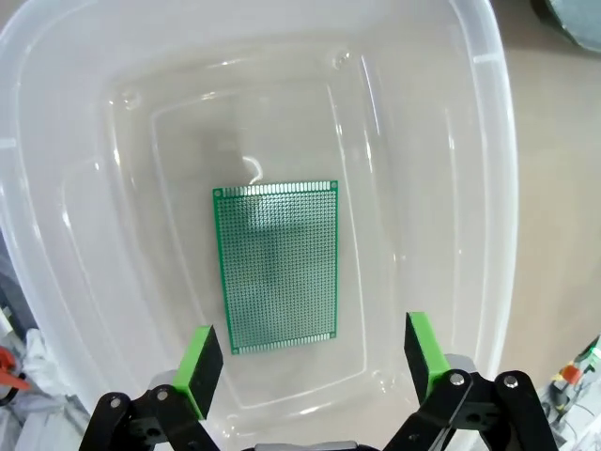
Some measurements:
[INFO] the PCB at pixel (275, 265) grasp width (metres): 0.08
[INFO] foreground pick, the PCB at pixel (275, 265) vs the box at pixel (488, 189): box
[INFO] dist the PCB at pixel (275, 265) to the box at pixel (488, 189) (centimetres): 14
